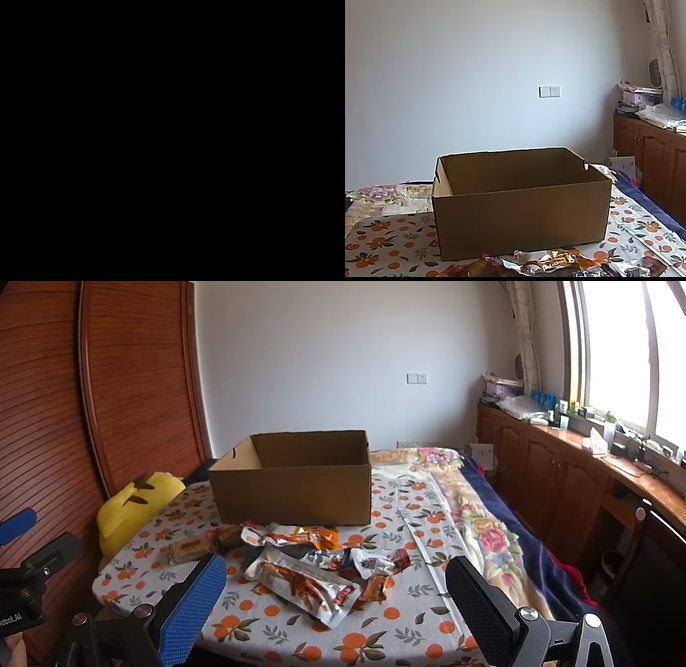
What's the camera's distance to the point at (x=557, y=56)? about 2.33 m
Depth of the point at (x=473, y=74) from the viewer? about 2.22 m
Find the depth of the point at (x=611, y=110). about 2.52 m
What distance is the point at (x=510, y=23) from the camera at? about 2.21 m
